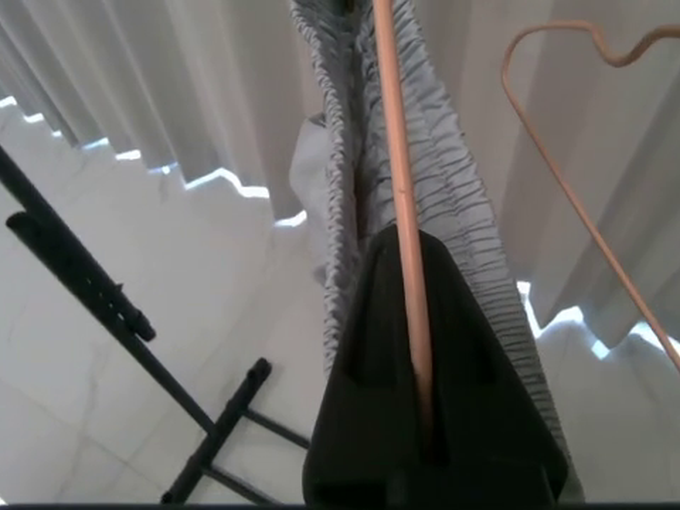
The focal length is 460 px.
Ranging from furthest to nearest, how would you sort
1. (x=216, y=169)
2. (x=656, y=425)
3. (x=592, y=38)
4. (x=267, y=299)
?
(x=216, y=169) > (x=267, y=299) > (x=656, y=425) > (x=592, y=38)

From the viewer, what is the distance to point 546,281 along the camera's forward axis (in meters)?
1.06

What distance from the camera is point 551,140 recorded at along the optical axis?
0.82 metres

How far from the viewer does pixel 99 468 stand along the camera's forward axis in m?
1.03

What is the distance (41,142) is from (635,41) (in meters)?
1.89

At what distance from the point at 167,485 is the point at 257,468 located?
0.629 feet

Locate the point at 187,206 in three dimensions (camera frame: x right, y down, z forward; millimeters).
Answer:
(-482, -157, 1482)

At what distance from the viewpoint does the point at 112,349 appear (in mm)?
1210

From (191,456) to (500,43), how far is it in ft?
3.34

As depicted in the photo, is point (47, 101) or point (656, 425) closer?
point (656, 425)

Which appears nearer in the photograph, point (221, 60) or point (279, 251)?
point (221, 60)

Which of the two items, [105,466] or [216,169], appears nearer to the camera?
[105,466]

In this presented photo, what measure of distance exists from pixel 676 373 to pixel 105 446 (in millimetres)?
1354

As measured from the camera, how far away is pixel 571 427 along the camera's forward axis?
1.00 m

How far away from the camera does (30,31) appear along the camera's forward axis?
4.552 ft

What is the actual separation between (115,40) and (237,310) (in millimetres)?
786

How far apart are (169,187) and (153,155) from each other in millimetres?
127

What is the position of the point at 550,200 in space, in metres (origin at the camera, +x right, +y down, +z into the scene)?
(0.437, -0.114, 0.924)

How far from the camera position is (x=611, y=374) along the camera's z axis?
41.25 inches

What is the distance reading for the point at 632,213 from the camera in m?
0.83

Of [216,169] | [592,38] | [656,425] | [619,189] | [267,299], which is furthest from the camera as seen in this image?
[216,169]

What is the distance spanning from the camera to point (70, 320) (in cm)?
126.6

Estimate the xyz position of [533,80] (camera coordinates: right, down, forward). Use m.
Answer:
(0.327, -0.297, 0.752)
